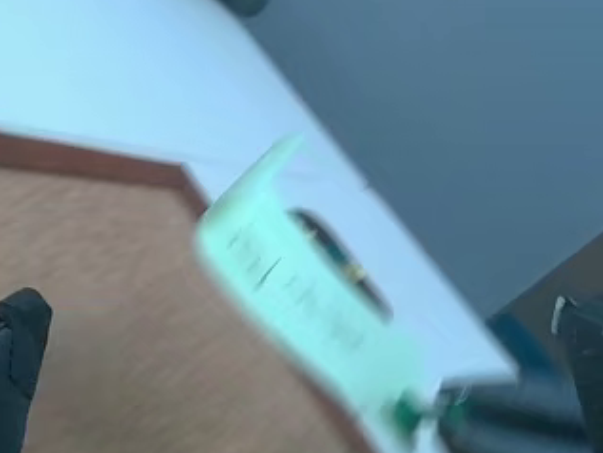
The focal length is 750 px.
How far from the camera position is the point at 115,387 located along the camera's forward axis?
222mm

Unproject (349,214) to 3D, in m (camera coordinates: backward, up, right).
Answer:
(-0.610, 0.009, 0.037)

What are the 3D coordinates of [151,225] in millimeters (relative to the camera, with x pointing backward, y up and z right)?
(-311, 0, -63)

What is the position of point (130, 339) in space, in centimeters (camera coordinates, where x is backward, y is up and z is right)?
(-24.5, -3.8, -5.7)

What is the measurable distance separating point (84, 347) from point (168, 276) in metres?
0.071

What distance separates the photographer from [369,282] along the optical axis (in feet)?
1.670

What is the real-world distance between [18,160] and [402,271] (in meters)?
0.395

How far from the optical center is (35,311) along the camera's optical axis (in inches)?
3.92

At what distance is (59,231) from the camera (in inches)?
10.16

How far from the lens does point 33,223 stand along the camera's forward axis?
24.9cm

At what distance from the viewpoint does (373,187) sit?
752 mm

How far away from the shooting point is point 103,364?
22.6 cm

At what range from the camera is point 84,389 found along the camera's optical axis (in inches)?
8.37

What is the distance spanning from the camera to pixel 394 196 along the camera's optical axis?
748mm
